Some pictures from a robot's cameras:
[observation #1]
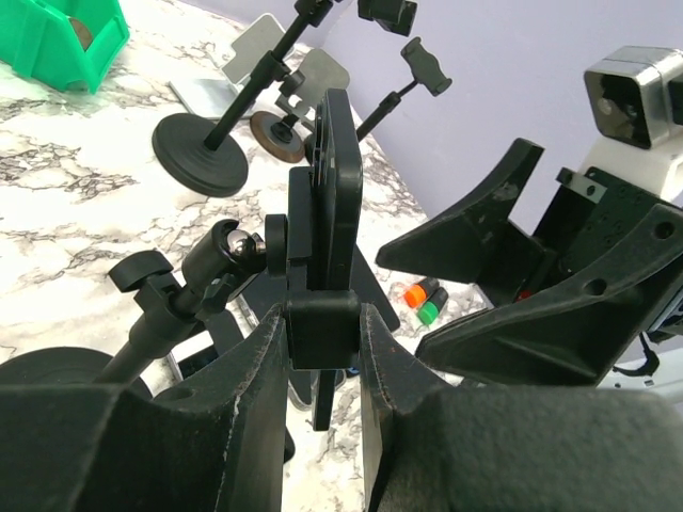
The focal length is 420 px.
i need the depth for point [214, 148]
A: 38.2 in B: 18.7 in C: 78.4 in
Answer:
B
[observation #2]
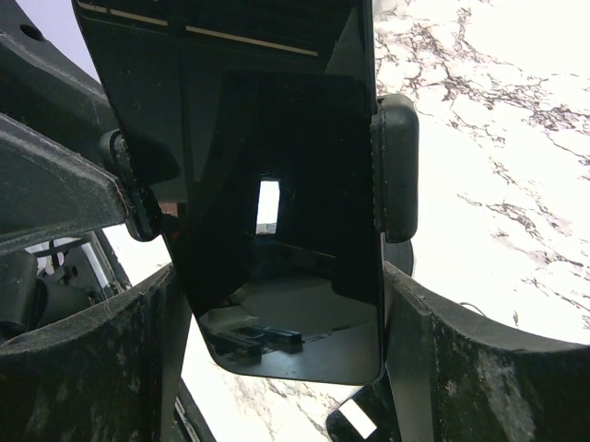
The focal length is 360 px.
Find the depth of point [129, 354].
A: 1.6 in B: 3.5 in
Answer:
B
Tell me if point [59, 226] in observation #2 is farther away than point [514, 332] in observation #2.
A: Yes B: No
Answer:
A
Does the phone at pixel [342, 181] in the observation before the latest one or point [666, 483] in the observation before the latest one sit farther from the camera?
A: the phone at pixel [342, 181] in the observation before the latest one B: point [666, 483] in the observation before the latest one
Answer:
A
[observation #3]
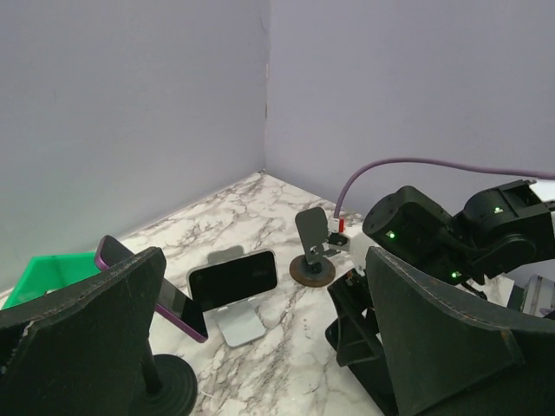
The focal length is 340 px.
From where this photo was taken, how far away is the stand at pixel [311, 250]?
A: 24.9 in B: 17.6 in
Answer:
A
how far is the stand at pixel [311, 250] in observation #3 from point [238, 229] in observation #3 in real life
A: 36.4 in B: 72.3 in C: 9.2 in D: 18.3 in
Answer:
C
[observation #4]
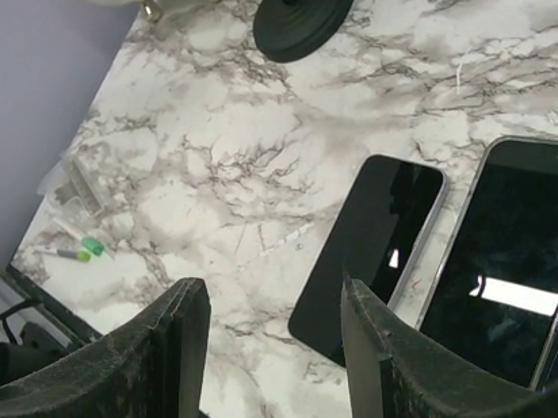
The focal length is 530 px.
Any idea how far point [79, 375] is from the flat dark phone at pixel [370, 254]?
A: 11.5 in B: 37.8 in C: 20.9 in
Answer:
A
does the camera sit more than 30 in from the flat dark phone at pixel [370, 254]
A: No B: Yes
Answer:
A
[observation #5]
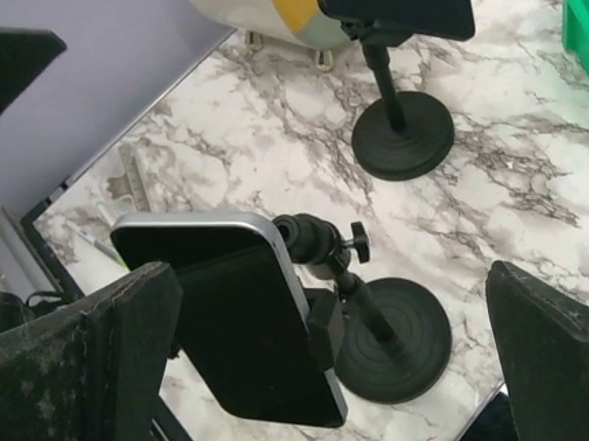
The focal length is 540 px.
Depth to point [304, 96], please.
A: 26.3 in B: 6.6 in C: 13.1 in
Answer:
A
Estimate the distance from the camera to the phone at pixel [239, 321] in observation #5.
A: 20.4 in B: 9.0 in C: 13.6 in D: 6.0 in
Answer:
B
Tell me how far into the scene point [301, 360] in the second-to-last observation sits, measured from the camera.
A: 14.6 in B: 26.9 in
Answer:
A
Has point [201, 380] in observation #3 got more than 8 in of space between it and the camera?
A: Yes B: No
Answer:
A
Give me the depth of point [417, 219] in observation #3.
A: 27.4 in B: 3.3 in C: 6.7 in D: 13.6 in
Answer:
D
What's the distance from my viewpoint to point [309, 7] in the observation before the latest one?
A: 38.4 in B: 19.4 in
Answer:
B
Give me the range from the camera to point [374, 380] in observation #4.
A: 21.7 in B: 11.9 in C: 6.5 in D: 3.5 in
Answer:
D
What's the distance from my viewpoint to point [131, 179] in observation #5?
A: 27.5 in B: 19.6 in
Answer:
A
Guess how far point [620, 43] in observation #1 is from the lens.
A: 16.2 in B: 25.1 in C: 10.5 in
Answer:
B
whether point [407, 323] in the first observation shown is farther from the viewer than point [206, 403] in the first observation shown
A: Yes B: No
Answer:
A
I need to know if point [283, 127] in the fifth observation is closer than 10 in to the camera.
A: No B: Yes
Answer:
A
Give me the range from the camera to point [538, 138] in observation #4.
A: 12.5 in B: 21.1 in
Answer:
A
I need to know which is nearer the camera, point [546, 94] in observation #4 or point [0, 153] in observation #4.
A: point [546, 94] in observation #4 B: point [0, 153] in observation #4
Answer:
A
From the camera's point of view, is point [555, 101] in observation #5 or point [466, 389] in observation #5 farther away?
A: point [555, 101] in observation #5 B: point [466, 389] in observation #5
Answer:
A
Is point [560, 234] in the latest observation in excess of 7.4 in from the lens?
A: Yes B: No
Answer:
A
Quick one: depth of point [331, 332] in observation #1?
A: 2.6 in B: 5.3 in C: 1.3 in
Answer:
B
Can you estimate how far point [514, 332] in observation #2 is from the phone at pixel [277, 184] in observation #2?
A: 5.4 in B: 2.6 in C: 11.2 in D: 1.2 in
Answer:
B
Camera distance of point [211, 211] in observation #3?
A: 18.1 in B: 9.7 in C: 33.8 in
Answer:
C
